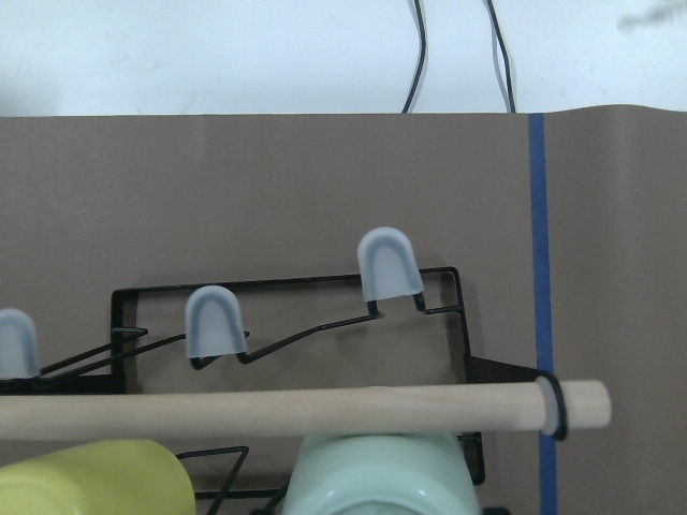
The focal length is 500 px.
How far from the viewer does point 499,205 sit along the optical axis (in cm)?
33.4

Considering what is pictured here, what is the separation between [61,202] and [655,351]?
1.356 ft

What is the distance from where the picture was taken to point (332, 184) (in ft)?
1.132

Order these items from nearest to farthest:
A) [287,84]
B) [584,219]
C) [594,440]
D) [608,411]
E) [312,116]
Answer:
1. [608,411]
2. [594,440]
3. [584,219]
4. [312,116]
5. [287,84]

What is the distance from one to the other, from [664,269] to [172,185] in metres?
0.335

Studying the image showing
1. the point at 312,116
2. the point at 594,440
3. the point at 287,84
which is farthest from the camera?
the point at 287,84

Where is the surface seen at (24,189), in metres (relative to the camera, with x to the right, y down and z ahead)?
(-0.233, -0.051, 0.362)

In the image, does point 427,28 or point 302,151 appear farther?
point 427,28

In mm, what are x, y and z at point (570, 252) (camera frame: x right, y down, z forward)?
(148, -5, 325)

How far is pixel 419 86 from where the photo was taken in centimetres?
44.6

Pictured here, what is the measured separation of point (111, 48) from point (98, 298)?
26.3cm

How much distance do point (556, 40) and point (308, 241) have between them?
0.297 m

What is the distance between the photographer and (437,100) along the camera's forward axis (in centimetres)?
44.1

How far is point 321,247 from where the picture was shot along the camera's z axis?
0.339m

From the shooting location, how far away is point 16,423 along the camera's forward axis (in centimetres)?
15.1

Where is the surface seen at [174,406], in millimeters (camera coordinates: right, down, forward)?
(-50, 43, 147)

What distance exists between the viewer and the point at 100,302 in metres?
0.344

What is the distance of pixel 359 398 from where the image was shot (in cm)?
14.4

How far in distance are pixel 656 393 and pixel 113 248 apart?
14.55 inches

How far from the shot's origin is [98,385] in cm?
32.4

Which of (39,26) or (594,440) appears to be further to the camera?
(39,26)

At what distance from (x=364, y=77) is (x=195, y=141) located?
17.3cm
